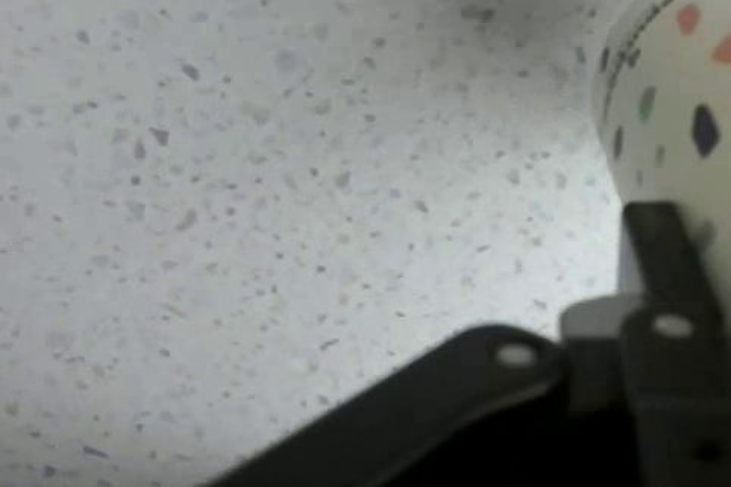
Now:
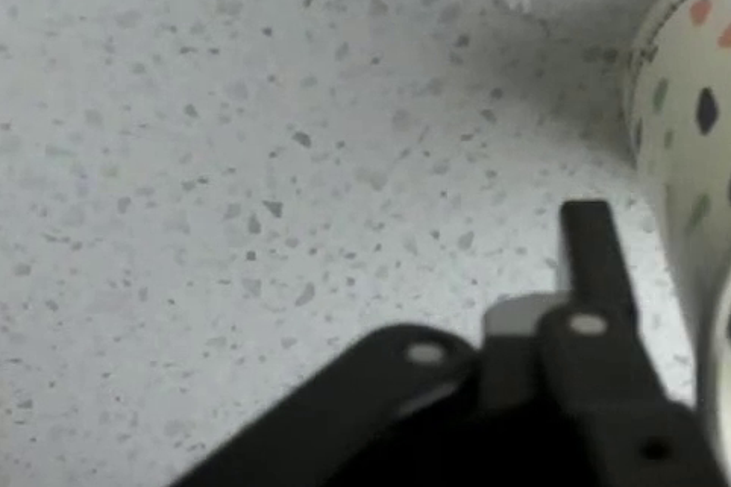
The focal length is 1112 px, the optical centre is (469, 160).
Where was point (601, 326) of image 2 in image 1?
on the gripper
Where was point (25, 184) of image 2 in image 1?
out of view
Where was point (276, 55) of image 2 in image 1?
out of view
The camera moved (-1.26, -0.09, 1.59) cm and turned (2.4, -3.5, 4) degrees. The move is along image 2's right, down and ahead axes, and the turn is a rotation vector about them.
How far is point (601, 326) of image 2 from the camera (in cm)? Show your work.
Match in image 1: it moves with the camera, so can't triangulate
Depth ≈ 12.8 cm
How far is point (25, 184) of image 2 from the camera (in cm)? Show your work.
Match in image 1: out of view, so can't triangulate
Depth ≈ 23.2 cm
